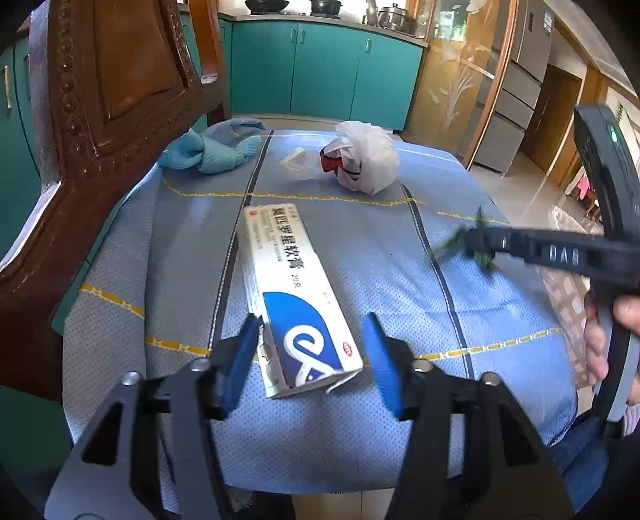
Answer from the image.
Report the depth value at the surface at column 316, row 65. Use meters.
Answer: It's about 1.233 meters away.
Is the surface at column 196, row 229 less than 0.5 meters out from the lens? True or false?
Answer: True.
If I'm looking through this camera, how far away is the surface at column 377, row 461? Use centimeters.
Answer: Roughly 9.3 centimeters.
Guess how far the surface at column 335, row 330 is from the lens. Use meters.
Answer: Maybe 0.120 meters.
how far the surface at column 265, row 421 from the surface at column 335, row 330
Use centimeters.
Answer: Just about 6.2 centimeters.
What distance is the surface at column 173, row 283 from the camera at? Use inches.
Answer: It's about 6.1 inches away.
